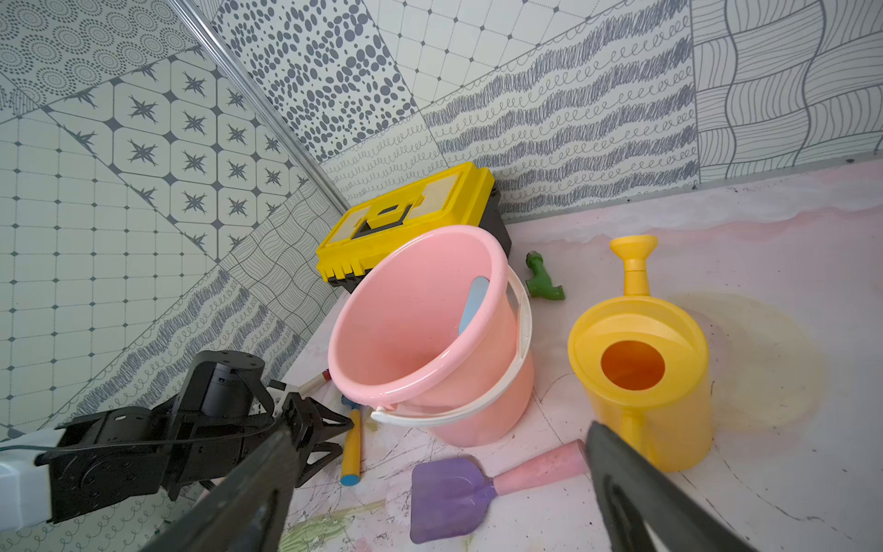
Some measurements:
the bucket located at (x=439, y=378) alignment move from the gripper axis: 0.1 cm to the right; 9.4 cm down.
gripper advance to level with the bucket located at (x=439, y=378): 12.2 cm.
